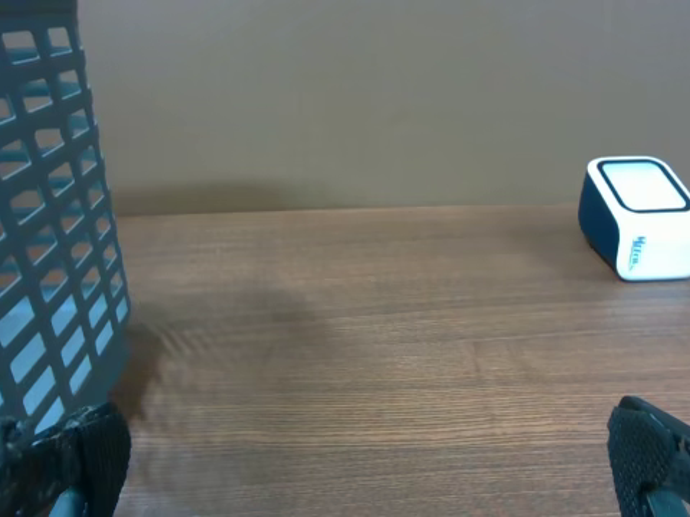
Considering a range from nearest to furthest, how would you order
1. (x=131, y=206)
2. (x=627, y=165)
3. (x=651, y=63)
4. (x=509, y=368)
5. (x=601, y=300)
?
(x=509, y=368), (x=601, y=300), (x=627, y=165), (x=651, y=63), (x=131, y=206)

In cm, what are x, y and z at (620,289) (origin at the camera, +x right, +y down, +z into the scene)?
(25.9, 2.9, 42.2)

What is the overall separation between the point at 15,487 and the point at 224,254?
0.468m

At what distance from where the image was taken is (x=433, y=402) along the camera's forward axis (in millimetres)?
320

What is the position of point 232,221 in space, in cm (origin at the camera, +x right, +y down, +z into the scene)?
(-14.3, -4.7, 60.3)

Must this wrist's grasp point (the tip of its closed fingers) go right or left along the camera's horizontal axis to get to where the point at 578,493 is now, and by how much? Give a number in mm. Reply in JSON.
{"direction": "right", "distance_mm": 127}

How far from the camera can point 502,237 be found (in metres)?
0.525

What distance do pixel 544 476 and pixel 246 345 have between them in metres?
0.239

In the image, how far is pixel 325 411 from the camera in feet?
1.048

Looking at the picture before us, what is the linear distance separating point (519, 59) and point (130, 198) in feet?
1.727

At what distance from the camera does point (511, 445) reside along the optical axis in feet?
0.930

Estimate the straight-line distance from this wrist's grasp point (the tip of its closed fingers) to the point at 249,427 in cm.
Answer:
24.2

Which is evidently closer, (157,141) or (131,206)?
(157,141)

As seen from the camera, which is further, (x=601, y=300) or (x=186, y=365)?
(x=601, y=300)

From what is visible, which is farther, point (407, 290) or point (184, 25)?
point (184, 25)

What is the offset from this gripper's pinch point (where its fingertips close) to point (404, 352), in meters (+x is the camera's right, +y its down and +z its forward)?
(0.043, 0.040, 0.272)

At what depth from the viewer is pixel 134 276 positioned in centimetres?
49.7

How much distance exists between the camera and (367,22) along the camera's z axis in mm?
521

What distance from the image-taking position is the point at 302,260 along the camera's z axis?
506mm

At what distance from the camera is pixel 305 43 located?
0.535 meters

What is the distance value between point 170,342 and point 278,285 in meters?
0.113

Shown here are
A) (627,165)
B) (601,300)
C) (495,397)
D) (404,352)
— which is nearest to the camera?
(495,397)

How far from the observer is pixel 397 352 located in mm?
367

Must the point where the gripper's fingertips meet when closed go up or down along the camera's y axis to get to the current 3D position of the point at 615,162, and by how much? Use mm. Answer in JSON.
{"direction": "up", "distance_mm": 135}

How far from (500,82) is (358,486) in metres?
0.473

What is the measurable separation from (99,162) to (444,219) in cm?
38.9

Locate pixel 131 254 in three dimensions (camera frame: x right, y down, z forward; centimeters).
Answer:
(-24.2, -0.4, 54.4)
